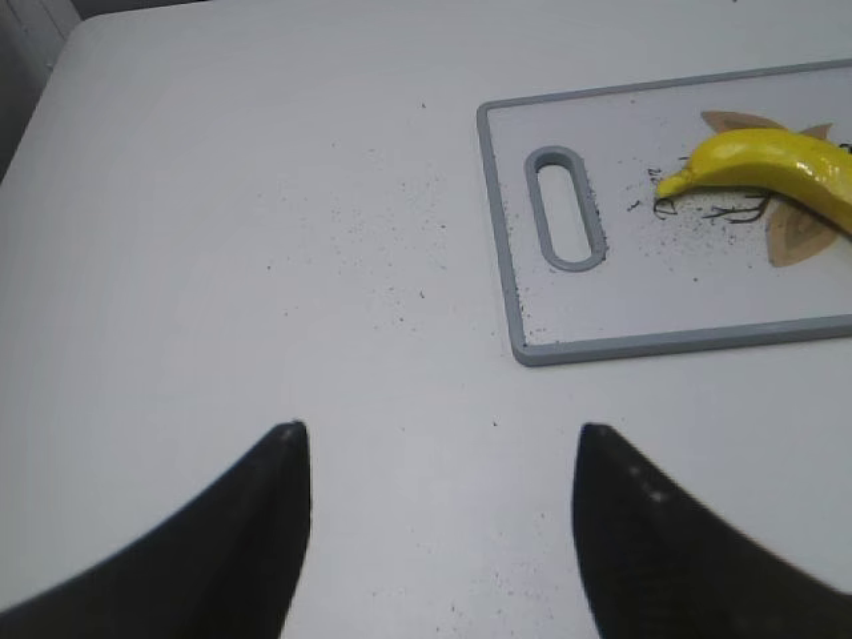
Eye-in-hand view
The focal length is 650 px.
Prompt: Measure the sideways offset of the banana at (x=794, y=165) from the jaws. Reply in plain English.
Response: It comes to 21.6 centimeters to the right.

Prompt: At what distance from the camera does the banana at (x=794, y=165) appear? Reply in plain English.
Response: I'd estimate 39.9 centimeters.

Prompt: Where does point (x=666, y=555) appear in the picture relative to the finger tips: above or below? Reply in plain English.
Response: Point (x=666, y=555) appears below the finger tips in the picture.

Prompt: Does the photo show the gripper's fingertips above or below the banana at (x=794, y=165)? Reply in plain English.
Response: The gripper's fingertips appear below the banana at (x=794, y=165) in the photo.

